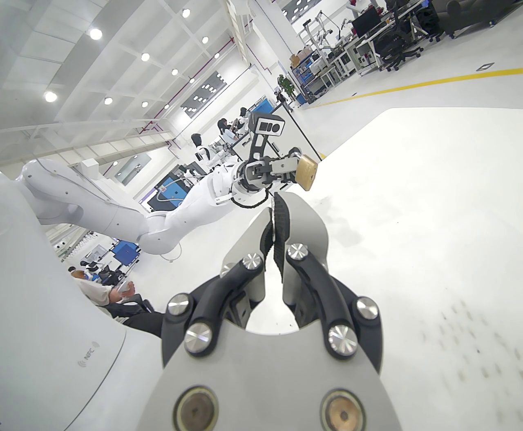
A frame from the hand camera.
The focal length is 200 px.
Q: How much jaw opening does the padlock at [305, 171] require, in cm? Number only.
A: 3.2
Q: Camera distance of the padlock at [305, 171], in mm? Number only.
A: 312
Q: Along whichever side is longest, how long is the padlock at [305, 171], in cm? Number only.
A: 5.0
